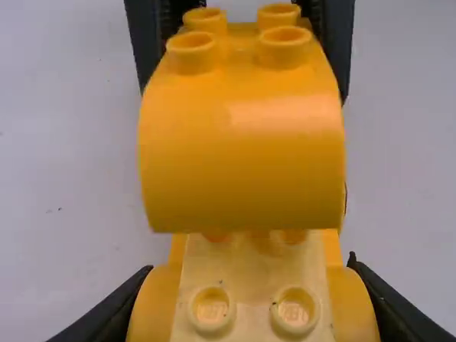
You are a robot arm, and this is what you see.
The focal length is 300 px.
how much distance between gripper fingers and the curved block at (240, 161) About 59 mm from the curved block at (240, 161).
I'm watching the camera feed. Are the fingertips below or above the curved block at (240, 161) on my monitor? In the photo, the fingertips are below the curved block at (240, 161).
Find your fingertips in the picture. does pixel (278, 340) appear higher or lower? Pixel (278, 340) is lower in the picture.
